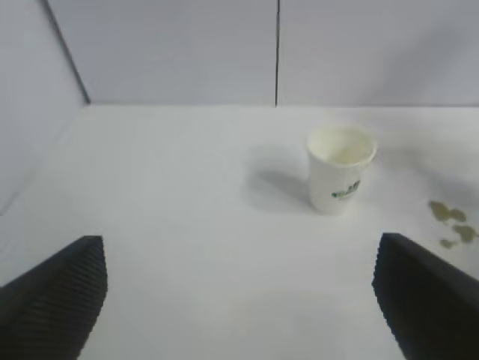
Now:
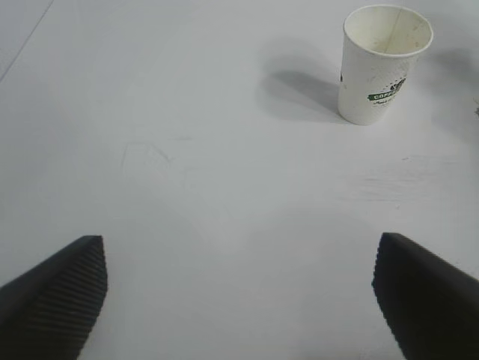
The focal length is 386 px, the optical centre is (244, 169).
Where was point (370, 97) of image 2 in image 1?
[333, 194]
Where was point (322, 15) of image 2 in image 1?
[296, 125]
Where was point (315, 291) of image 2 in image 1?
out of view
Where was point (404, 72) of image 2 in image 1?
[357, 175]
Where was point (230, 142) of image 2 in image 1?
[220, 232]
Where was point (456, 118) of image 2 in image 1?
[408, 209]
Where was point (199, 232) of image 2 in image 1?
[193, 313]
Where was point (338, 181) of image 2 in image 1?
[311, 266]
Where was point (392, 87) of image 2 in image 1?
[350, 187]
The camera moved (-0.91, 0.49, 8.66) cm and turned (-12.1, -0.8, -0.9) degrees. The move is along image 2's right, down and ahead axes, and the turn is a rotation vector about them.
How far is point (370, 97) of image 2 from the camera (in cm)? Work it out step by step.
In image 1: (333, 194)
Lens distortion: small
Without the rotation = (333, 194) rotated by (12.1, 0.8, 0.9) degrees = (340, 113)
Parallax in x = 340 - 370 = -30 px
Pixels from centre = 340 - 244 = 96 px
Depth = (focal length * move right - pixels from centre * move ahead) / parallax = (386 * (-0.91) - 96 * 8.66) / (-30) = (-351.26 - 831.36) / (-30) = -1182.62 / (-30) = 39.4 cm
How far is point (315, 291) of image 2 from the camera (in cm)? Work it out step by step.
In image 1: out of view, so can't triangulate
Depth by eye ~ 33.8 cm
